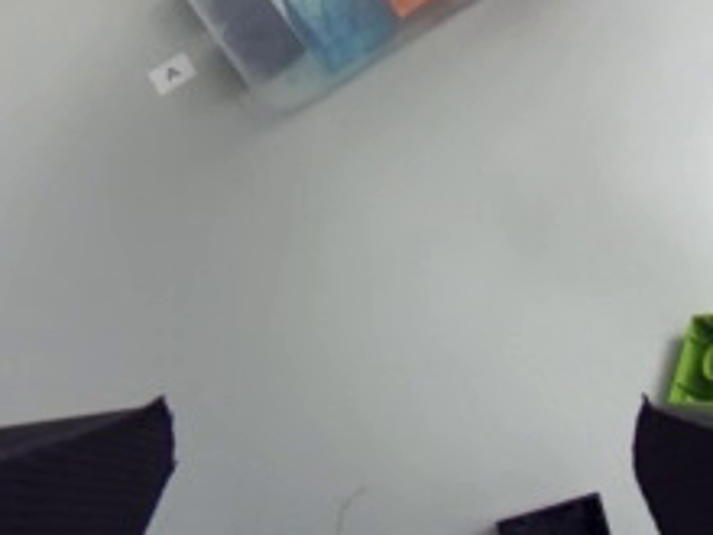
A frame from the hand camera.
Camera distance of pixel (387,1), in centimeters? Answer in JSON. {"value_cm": 25.2}
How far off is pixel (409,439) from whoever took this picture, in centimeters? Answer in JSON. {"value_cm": 23.7}
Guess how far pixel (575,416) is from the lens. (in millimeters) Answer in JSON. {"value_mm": 230}
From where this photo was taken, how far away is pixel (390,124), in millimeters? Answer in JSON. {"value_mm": 275}
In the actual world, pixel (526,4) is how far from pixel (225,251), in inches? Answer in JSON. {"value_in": 6.2}
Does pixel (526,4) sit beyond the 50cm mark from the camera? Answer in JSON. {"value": false}
